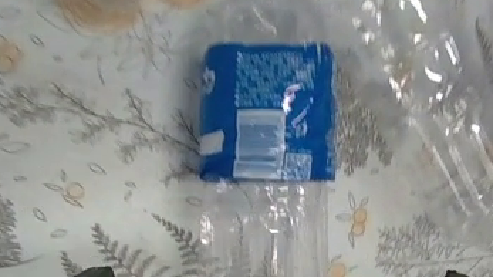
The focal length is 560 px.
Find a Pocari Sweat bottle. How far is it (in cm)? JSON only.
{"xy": [267, 115], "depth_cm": 24.6}
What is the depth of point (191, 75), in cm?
27.8
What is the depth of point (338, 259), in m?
0.335
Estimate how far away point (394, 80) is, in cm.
33.4
